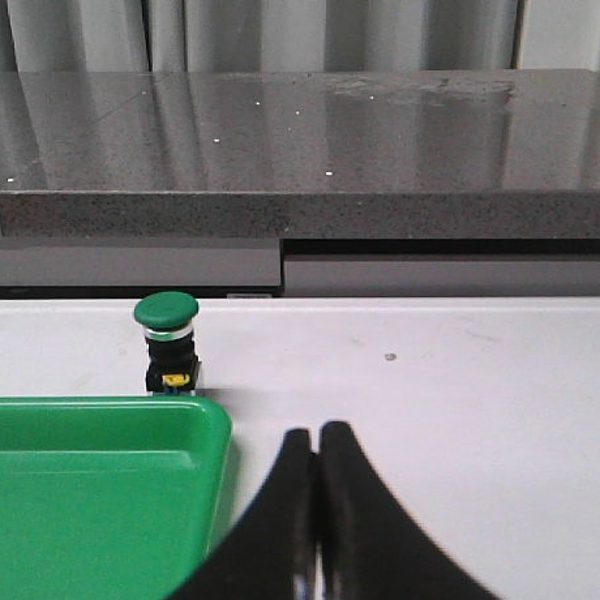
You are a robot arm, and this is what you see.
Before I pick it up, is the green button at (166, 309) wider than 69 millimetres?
No.

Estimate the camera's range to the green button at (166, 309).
~383 millimetres.

